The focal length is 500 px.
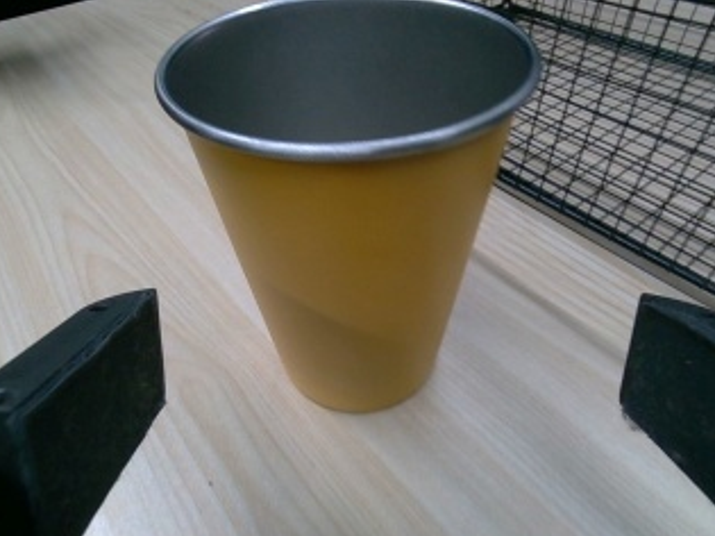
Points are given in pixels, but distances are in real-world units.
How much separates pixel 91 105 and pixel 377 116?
272mm

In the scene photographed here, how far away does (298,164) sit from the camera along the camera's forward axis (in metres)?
0.09

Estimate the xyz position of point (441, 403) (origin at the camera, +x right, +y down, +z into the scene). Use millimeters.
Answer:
(29, 48, 174)

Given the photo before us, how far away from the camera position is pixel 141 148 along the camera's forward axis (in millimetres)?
298

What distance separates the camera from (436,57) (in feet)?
0.46

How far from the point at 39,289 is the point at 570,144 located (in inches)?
11.23

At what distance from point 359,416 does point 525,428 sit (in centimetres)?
5.6

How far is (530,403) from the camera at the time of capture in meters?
0.17

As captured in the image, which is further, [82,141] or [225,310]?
[82,141]

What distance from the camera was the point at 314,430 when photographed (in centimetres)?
16.8

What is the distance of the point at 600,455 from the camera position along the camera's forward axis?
0.16 meters

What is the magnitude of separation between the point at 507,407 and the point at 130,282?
0.17 m

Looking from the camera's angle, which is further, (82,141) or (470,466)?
(82,141)

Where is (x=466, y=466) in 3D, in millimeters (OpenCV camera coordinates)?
(35, 64, 159)

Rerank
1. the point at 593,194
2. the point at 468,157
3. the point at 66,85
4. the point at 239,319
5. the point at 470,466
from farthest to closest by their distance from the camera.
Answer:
the point at 66,85
the point at 593,194
the point at 239,319
the point at 470,466
the point at 468,157

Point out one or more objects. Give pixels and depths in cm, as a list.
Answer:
- cup (355, 225): 10.1 cm

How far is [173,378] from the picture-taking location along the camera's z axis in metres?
0.18

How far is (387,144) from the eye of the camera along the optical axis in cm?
8.5
